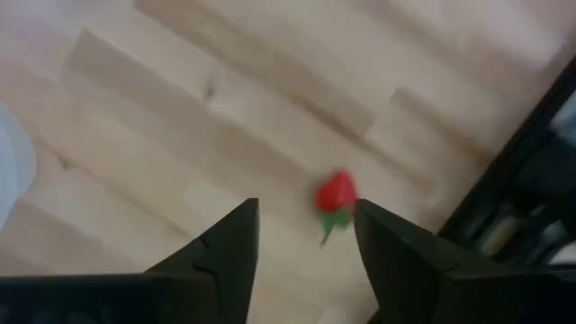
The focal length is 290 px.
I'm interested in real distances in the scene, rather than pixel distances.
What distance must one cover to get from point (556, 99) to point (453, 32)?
9.3 cm

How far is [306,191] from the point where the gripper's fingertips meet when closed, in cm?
11.8

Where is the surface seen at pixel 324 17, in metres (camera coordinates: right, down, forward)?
(0.026, -0.099, 0.202)

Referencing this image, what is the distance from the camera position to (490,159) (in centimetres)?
22.7

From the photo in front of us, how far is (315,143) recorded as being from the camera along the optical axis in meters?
0.219

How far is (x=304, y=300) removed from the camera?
247 millimetres

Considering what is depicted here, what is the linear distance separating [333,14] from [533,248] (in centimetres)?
22.7

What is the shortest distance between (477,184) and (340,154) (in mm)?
112

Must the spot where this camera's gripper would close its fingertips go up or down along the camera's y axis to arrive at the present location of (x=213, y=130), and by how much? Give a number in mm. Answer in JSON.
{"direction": "up", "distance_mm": 40}

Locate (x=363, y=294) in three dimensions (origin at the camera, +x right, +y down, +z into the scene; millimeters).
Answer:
(65, 114, 248)

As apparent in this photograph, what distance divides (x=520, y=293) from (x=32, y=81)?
27.6cm

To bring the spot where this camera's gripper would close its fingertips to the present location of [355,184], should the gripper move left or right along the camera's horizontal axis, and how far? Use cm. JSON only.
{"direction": "right", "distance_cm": 4.3}

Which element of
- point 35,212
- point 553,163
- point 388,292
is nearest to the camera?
point 388,292

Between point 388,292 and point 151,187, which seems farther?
point 151,187

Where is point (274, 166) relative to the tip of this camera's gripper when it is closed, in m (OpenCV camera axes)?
(-0.020, -0.014, 0.113)

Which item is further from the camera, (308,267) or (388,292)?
(308,267)

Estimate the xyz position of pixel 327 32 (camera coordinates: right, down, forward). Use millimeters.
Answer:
(28, -89, 204)

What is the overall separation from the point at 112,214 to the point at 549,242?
0.329 m

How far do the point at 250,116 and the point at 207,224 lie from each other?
91 millimetres

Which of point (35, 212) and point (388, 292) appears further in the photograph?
point (35, 212)

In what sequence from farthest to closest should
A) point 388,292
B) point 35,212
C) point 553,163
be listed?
point 35,212 → point 553,163 → point 388,292

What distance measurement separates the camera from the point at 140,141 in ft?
0.703

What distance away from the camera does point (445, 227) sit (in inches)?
9.23

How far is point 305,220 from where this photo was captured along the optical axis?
0.762 ft

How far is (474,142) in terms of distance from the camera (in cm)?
22.4

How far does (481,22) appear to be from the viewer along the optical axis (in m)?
0.207

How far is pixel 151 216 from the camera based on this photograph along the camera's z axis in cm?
22.6
